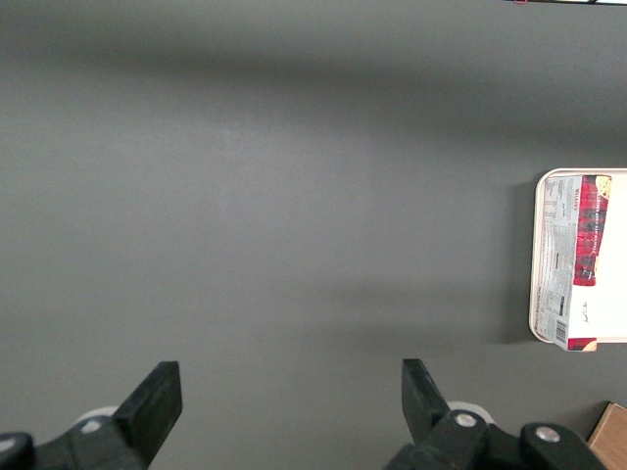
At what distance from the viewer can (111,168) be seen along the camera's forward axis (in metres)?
0.555

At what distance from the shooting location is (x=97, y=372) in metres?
0.589

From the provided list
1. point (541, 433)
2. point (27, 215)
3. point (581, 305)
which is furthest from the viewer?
point (27, 215)

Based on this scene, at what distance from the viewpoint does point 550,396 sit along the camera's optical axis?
23.90 inches

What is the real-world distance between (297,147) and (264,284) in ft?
0.692

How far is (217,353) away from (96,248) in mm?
242

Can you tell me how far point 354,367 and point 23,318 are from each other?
514 mm

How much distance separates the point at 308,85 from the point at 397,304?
35.2 centimetres

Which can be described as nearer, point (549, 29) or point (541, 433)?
point (541, 433)

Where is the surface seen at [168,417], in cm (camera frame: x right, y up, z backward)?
(-5.0, -6.0, -12.8)

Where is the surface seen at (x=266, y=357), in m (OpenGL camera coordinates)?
(-0.077, -0.184, -0.592)

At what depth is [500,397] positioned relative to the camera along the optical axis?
607 millimetres

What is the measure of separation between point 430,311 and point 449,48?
1.281 feet

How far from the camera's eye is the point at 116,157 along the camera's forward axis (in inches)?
21.80

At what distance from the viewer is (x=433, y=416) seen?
10.4cm

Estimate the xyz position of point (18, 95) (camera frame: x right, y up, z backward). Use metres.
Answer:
(-0.425, 0.206, -0.540)

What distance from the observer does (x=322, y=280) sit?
57.9 centimetres

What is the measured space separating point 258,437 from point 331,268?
300 millimetres

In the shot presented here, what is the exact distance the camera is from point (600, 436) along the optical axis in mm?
595

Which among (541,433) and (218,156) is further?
(218,156)

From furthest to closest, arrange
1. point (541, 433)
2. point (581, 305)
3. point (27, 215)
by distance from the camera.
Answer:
point (27, 215) > point (581, 305) > point (541, 433)

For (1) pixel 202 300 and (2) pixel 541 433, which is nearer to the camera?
(2) pixel 541 433

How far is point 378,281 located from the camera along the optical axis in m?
0.581
